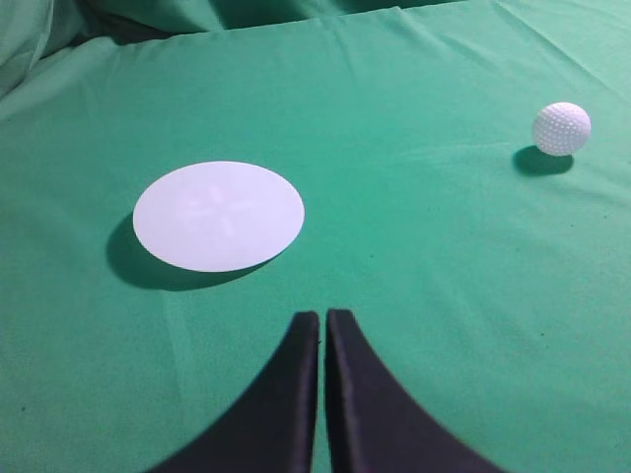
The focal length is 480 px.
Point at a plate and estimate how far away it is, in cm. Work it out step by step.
Pixel: (218, 216)
Edge pixels: (133, 216), (304, 216)
Size in pixels = 304 - 133 = 171 px
Physical size ≈ 11.8 cm
Distance from the camera = focal length × physical size / size in pixels = 480 × 11.8 / 171 = 33.1 cm
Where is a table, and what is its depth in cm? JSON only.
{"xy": [414, 297], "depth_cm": 28.4}
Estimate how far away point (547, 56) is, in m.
0.513
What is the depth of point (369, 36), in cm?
59.9
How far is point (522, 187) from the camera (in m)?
0.352
